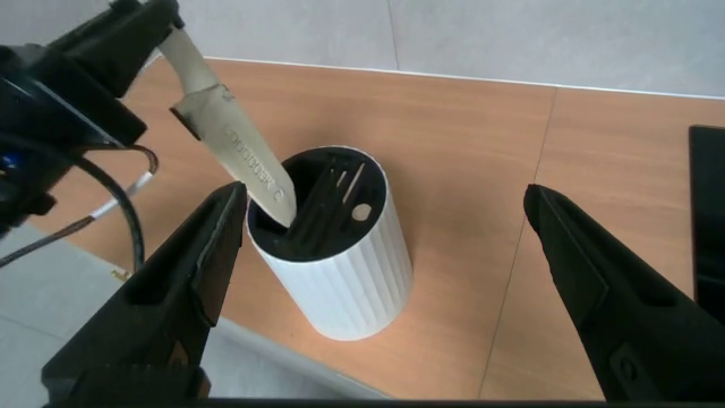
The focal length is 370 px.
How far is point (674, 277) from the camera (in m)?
0.448
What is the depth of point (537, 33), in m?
0.603
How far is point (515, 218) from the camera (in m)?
0.549
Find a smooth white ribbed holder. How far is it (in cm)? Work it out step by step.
Location: (338, 260)
Edges: (282, 282), (392, 202)
Size in pixels = √((392 − 282)² + (282 − 202)²) = 136 px
Actual size ≈ 13.9 cm
Distance = focal length × actual size / size in pixels = 370 × 13.9 / 136 = 37.8 cm
